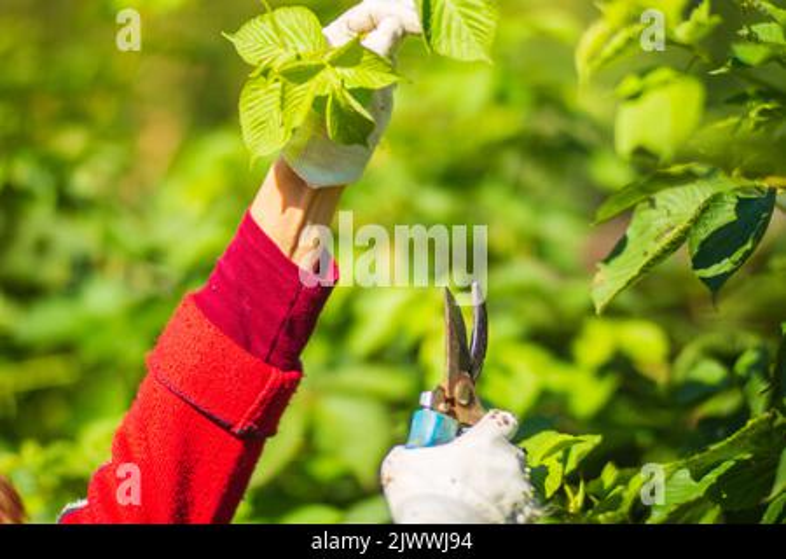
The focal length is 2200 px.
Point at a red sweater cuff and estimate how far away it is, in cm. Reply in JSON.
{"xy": [264, 297], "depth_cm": 181.4}
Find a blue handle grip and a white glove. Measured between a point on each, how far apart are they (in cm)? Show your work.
Blue handle grip: pixel (430, 428), depth ≈ 163.8 cm
White glove: pixel (461, 479), depth ≈ 159.4 cm
Offset in the image plane ≈ 4.0 cm
Depth offset = 163.8 − 159.4 = 4.4 cm
Straight-line distance = √(offset in the image plane² + depth offset²) = √(4.0² + 4.4²) = 5.9 cm
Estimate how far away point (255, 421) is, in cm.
182.6
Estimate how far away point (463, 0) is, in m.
1.703
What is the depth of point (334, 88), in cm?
167.0
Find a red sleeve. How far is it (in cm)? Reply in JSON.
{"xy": [208, 393], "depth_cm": 182.1}
